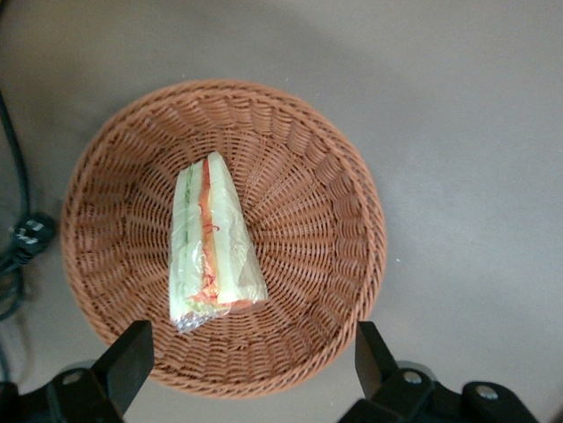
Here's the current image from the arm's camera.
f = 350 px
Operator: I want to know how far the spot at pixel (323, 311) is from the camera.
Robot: about 0.339 m
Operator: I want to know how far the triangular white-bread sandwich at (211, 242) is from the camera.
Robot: about 0.258 m
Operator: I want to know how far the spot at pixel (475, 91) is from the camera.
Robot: about 0.329 m
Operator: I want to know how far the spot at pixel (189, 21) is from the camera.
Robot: about 0.332 m
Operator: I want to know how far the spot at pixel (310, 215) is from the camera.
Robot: about 0.337 m
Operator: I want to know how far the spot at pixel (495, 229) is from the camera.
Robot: about 0.346 m
